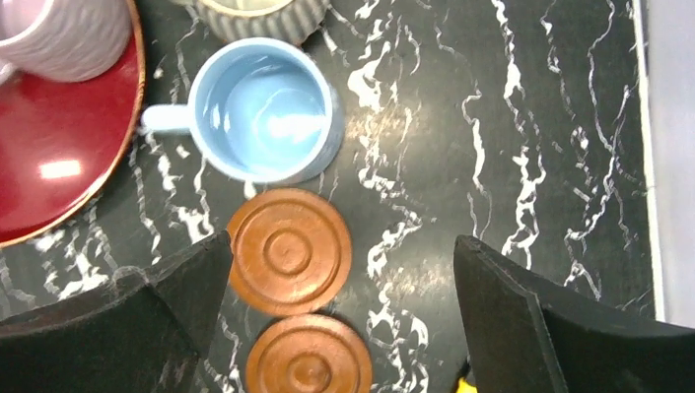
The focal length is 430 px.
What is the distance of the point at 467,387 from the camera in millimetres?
369

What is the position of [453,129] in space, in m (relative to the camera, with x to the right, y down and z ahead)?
(0.091, -0.057, 0.363)

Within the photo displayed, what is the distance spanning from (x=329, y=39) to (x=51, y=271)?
312 mm

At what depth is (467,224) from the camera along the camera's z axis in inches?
14.57

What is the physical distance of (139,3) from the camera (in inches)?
14.04

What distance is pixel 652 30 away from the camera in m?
0.353

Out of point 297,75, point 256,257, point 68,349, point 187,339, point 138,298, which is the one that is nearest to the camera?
point 68,349

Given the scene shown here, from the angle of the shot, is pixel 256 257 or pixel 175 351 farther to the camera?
pixel 256 257

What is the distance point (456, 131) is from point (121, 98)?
28.2cm

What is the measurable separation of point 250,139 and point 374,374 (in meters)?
0.233

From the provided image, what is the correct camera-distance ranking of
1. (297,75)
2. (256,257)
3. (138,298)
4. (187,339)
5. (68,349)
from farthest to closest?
(256,257) → (297,75) → (187,339) → (138,298) → (68,349)

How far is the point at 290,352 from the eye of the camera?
0.373 meters

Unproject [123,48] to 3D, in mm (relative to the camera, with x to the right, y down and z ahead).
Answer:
(-182, -121, 351)

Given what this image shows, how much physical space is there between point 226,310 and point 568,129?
337 mm

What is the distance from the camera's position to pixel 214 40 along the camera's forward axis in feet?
1.176

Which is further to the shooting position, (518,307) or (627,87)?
(627,87)

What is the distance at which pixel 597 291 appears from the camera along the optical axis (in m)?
0.374

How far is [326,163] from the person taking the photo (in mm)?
345

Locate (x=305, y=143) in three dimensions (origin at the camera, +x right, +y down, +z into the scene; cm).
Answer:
(-3.5, -4.4, 35.9)

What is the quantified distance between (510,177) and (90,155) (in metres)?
0.357

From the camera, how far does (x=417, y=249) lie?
1.222 ft

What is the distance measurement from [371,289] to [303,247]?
0.231 ft

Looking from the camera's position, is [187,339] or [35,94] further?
[35,94]
